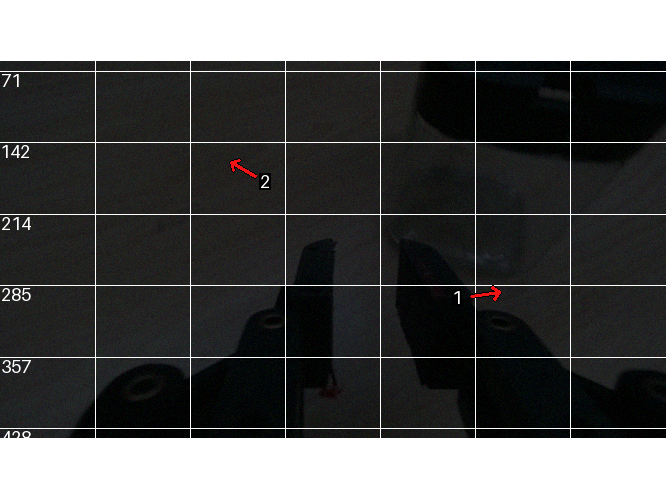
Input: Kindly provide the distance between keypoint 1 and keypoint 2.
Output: Somewhere around 15.7 cm.
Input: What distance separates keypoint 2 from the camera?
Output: 19.6 cm.
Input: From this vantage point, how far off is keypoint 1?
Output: The camera is 15.2 cm from keypoint 1.
